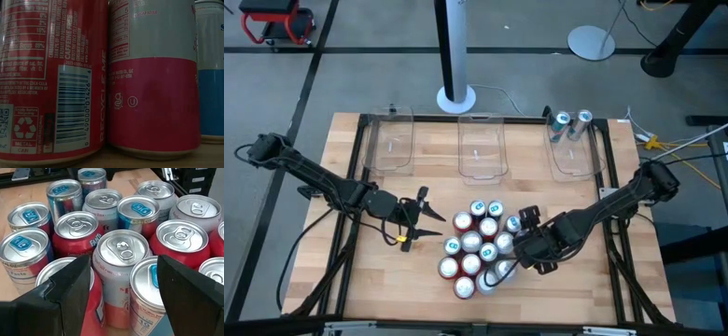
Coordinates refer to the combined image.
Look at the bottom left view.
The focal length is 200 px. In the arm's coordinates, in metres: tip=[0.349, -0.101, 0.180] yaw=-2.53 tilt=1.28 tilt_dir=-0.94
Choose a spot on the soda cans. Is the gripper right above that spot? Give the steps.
Soda cans: pixel (122, 248)
Going straight down, the gripper lands at: (119, 326)
Offset right in the image ≈ 0.008 m
Offset up in the image ≈ 0.079 m
Image right, in the arm's axes = (cos(yaw), sin(yaw)) = (cos(-2.53), sin(-2.53)) = (-0.819, -0.574)
Image up, in the arm's axes = (-sin(yaw), cos(yaw)) = (0.574, -0.819)
Move = offset right × image right + offset up × image up = 0.008 × (-0.819, -0.574) + 0.079 × (0.574, -0.819) = (0.039, -0.069) m
New position = tip + move = (0.349, -0.101) + (0.039, -0.069) = (0.388, -0.170) m
Distance to move = √(0.039² + (-0.069)²) = 0.079 m
Lined up (within 0.02 m)? 0.079 ≥ 0.02, so no
